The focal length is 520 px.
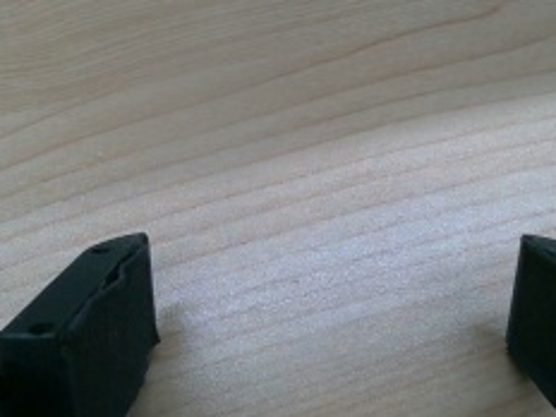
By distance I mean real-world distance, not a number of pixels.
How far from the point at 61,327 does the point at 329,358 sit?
5.7 cm

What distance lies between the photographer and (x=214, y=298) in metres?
0.11

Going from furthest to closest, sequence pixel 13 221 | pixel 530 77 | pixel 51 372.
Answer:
pixel 530 77 > pixel 13 221 > pixel 51 372

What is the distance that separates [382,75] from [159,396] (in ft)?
0.33

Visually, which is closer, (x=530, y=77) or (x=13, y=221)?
(x=13, y=221)

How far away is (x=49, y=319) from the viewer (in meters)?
0.06

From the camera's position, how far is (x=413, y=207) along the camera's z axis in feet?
0.40

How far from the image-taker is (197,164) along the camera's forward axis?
0.423 ft

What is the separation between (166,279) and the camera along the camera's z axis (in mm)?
113

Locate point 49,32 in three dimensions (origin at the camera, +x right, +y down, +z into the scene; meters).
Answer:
(-0.067, -0.051, 0.155)

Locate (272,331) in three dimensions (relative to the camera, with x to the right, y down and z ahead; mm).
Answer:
(-1, 25, 106)

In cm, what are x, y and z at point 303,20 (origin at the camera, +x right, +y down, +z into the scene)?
(0.7, -5.5, 15.7)

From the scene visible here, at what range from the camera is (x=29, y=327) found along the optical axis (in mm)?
63

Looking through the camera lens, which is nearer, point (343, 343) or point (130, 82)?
point (343, 343)

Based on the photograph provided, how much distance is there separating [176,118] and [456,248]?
7.7 centimetres

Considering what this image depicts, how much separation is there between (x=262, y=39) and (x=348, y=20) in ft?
0.09

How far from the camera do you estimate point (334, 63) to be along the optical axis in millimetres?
147

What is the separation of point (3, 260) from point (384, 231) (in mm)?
86

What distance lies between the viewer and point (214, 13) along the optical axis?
0.16 metres

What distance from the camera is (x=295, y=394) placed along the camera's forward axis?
9.9 cm

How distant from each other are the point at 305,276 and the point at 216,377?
0.03 m

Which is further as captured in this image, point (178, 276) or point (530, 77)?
point (530, 77)

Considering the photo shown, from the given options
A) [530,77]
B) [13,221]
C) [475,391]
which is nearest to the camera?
[475,391]
